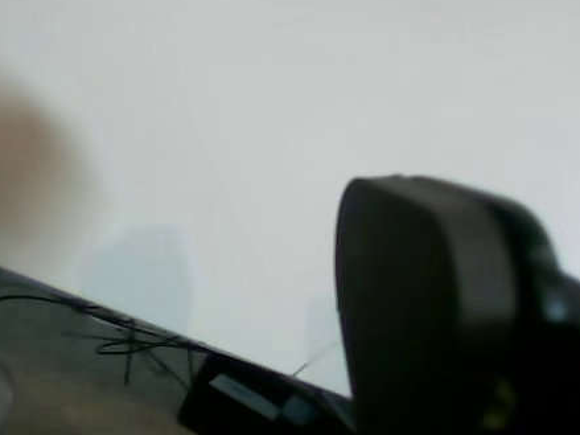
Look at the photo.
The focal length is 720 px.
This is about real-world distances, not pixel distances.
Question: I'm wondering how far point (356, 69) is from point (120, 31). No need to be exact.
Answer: 2 in

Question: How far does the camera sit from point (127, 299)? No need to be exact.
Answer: 7 in

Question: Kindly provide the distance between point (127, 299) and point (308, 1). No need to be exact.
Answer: 3 in

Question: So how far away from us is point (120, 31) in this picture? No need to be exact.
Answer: 7 in

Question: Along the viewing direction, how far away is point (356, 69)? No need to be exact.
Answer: 7 in

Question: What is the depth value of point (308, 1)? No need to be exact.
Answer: 7 in

